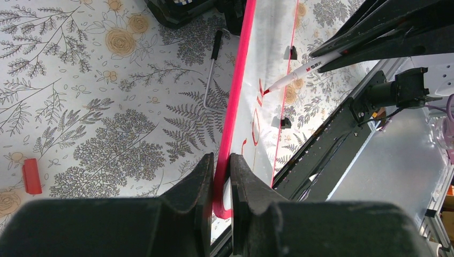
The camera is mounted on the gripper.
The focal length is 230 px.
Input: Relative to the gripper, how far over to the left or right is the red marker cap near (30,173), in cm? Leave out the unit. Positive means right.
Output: -22.6
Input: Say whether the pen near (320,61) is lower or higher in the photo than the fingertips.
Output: higher
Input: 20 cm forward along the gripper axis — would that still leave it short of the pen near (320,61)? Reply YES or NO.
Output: NO
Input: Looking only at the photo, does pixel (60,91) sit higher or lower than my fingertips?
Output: higher
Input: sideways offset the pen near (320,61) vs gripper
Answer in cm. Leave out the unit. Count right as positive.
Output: +8.8
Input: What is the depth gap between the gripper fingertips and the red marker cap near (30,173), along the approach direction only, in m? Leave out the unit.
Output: 0.049
